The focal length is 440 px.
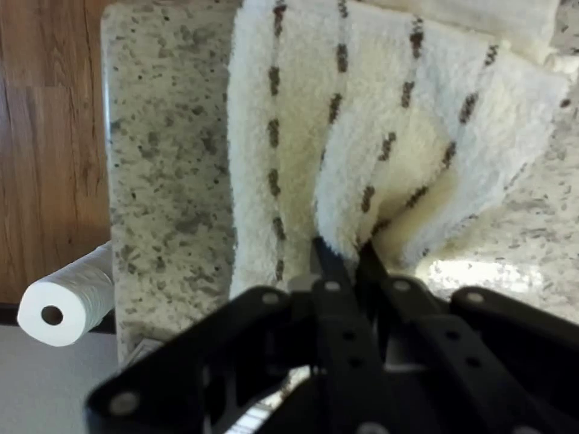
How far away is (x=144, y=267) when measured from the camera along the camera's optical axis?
0.198 m

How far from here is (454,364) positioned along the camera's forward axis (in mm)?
91

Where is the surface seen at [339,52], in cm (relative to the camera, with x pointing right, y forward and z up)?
(1.6, 14.2, 5.2)

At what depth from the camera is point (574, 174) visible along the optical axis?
0.177m

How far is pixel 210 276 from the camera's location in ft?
0.643

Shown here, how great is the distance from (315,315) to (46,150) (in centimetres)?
115.7

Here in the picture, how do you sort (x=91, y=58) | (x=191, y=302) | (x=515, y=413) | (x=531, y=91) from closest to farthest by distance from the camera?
(x=515, y=413) → (x=531, y=91) → (x=191, y=302) → (x=91, y=58)

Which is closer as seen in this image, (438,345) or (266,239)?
(438,345)

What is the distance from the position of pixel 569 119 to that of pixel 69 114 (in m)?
1.110

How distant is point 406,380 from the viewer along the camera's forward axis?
0.094 meters

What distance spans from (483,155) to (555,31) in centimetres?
6.0

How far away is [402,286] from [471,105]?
6.0 centimetres

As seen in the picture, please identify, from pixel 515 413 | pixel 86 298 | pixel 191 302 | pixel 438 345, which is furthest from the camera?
pixel 86 298

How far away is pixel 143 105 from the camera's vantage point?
184 mm

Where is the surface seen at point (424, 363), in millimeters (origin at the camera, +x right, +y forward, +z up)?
(29, 100, -32)

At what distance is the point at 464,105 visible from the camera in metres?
0.142

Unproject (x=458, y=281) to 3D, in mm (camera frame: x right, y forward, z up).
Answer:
(69, 188, -27)

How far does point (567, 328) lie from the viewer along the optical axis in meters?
0.112

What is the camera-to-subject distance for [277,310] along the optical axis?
0.378ft

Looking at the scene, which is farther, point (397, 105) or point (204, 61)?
point (204, 61)

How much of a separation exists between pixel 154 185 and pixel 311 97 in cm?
8.3

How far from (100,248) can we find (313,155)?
93.0 cm

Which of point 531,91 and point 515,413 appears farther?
point 531,91
